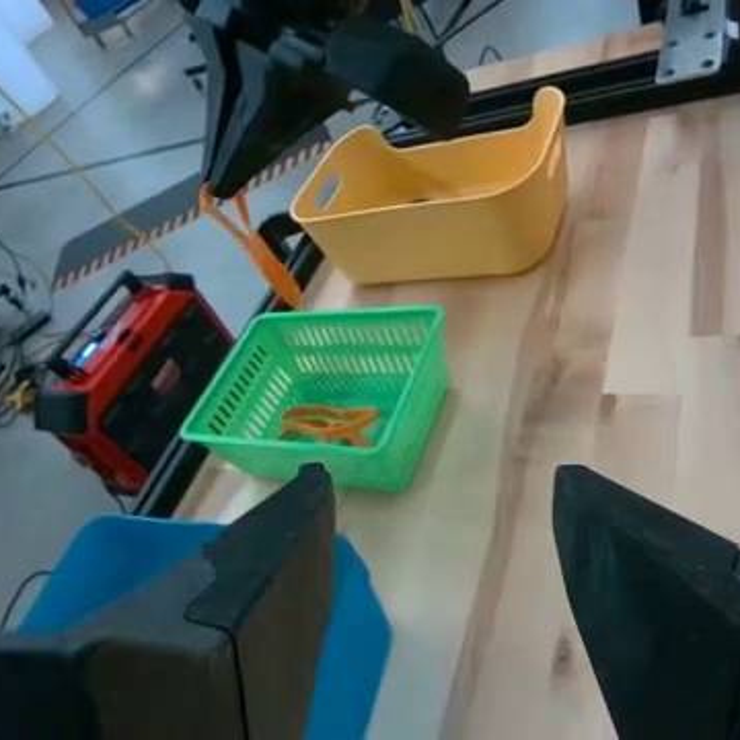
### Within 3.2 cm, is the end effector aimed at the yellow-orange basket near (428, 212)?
Yes

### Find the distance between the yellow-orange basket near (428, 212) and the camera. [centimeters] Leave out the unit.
45.3

